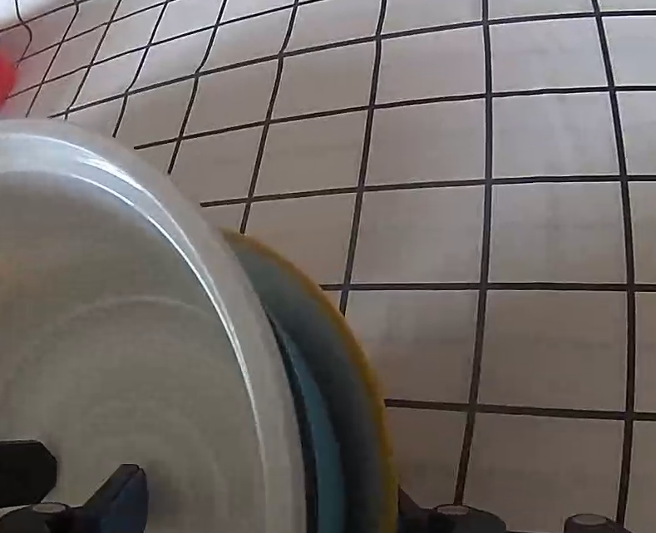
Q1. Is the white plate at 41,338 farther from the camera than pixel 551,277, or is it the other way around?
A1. Pixel 551,277

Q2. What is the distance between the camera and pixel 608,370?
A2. 168 millimeters

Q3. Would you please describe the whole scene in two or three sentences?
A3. A large off-white round dish fills the lower left, with a blue edge and a grey-blue dish with a yellow rim visible behind it. They are over a white surface patterned with dark grid lines, and part of something red shows at the upper left edge. Dark parts, probably belonging to the gripper, appear along the bottom.

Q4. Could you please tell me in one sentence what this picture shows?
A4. It shows a few round, plate-like dishes close to the camera, with a pale whitish one in front, over a white surface with a black grid pattern.

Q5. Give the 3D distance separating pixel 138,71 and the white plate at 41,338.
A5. 225 millimeters

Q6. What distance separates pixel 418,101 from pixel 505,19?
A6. 56 millimeters

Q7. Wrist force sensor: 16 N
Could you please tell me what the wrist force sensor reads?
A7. It reads 16 N.

